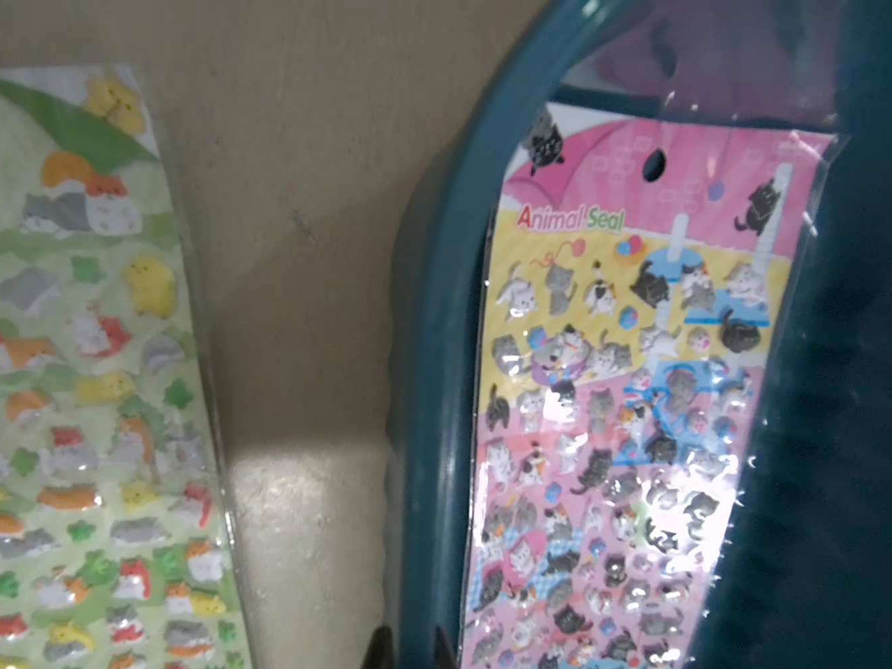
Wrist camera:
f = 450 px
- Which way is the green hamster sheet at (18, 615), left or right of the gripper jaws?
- Left
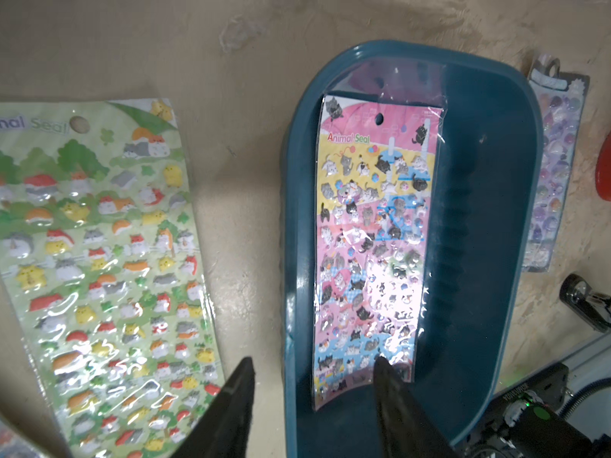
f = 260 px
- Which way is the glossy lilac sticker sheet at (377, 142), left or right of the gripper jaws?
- Right
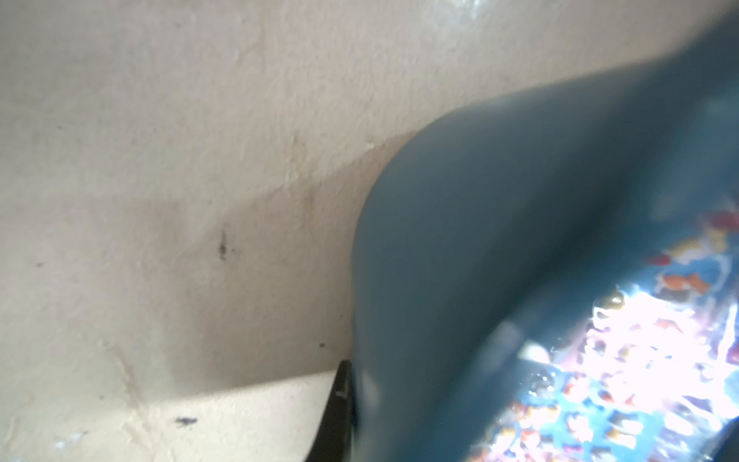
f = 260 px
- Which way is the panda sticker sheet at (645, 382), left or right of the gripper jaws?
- Right
